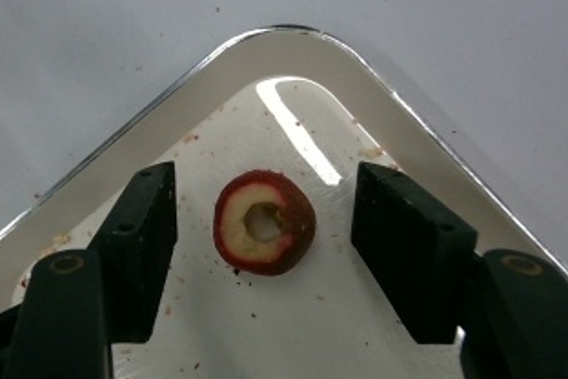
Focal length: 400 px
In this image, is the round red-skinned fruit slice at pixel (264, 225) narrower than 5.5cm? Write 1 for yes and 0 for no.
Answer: 1
